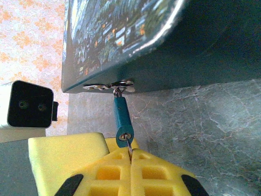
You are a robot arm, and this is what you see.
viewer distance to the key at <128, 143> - 9 cm
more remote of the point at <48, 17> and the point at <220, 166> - the point at <48, 17>
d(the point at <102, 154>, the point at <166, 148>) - 7 cm
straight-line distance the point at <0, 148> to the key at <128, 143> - 7 cm
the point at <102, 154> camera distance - 9 cm
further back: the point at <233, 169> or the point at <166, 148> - the point at <166, 148>
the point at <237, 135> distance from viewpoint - 9 cm
